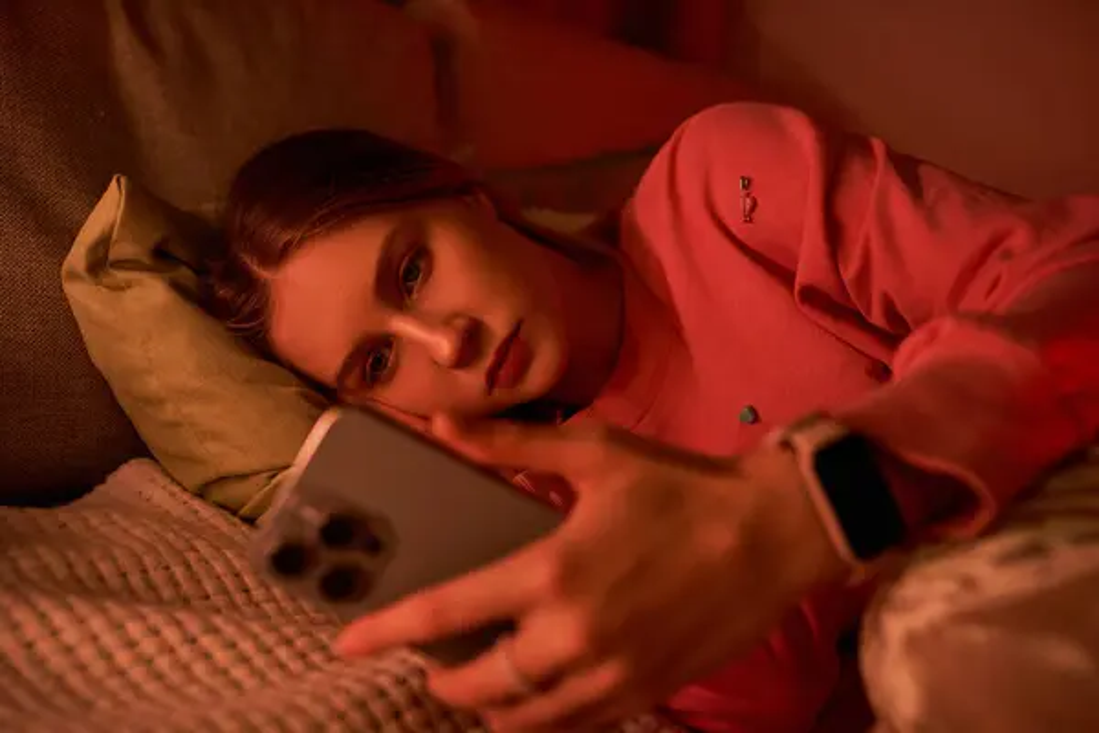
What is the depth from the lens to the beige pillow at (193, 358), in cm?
97.2
